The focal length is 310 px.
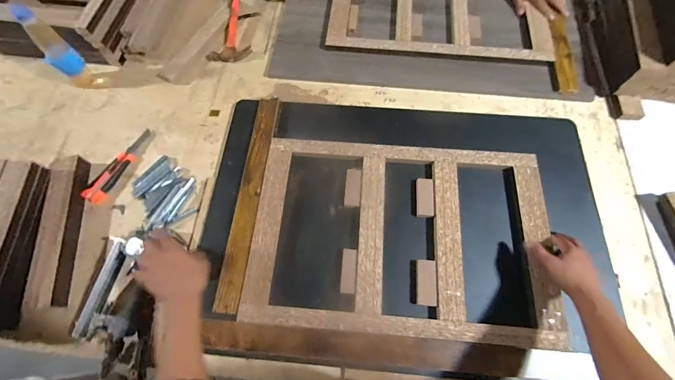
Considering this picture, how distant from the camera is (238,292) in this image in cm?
56.7

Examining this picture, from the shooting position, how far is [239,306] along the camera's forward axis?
0.553m

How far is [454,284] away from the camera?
1.855ft

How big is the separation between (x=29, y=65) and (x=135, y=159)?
500 mm

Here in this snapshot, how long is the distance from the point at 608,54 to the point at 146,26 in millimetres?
1188

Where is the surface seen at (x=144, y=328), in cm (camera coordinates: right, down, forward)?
(-34.7, 25.0, 55.9)

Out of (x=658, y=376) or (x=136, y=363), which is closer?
(x=658, y=376)

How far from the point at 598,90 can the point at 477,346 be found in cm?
70.0

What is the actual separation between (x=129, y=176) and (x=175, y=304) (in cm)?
38.2

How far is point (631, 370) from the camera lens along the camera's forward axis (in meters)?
0.368

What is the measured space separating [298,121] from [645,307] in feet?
2.589

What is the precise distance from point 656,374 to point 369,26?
86.5 cm

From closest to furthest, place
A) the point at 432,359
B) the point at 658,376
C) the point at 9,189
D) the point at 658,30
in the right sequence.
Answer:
the point at 658,376 → the point at 432,359 → the point at 9,189 → the point at 658,30

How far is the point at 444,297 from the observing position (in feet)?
1.831

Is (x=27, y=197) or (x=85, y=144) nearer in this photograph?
(x=27, y=197)

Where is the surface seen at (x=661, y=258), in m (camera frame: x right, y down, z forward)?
(0.641, 0.136, 0.615)

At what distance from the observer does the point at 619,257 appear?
62.1 centimetres

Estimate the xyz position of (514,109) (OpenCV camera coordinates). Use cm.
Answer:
(42.5, -19.4, 74.7)

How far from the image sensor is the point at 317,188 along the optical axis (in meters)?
0.648

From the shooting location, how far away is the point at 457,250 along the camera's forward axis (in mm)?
585

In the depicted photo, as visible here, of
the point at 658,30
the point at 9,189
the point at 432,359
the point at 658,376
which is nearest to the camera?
the point at 658,376

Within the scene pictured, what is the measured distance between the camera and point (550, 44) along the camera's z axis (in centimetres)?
78.7
